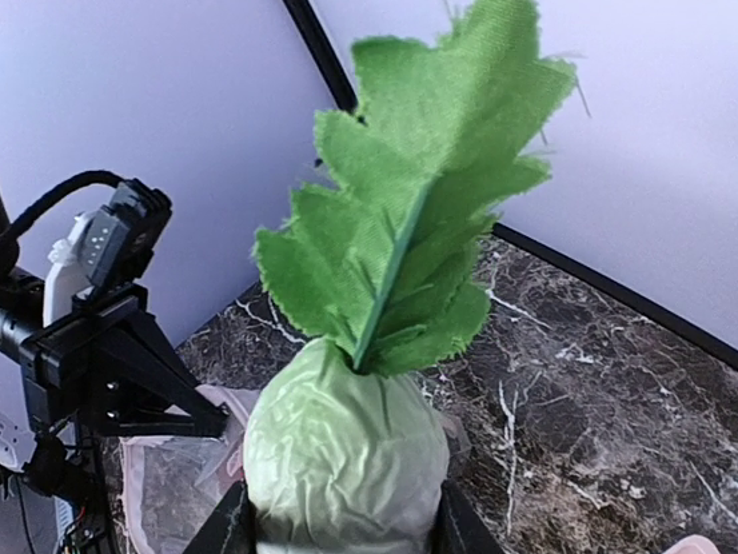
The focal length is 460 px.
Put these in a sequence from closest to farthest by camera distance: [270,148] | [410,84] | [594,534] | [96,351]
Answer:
[410,84] < [96,351] < [594,534] < [270,148]

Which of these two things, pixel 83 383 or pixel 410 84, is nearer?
pixel 410 84

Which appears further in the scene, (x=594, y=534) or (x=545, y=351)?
(x=545, y=351)

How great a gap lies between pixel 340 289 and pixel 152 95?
67.9cm

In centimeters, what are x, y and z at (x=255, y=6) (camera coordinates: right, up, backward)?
(-17.9, 44.0, -63.7)

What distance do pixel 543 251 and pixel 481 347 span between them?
16.8cm

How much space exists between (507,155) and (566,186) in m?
0.484

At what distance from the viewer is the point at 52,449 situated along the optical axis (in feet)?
1.682

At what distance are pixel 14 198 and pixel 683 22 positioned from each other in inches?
32.73

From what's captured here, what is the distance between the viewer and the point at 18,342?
0.207 m

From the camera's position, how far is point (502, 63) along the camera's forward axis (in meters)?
0.062

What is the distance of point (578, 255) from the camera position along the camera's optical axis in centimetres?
55.9

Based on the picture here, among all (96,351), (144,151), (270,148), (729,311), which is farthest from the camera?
(270,148)

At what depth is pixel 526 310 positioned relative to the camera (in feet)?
1.751

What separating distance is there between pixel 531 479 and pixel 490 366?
0.145 m

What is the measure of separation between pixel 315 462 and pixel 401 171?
5.2cm

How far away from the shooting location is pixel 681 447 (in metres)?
0.348

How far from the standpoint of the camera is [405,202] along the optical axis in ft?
0.239

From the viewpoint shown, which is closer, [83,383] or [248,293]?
[83,383]

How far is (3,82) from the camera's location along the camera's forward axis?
0.467 m

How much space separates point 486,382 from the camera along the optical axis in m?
0.490

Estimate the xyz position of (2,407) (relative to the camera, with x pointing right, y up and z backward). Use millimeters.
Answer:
(-693, -254, -649)

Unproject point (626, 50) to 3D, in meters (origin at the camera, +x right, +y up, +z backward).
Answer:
(0.219, 0.188, -0.311)
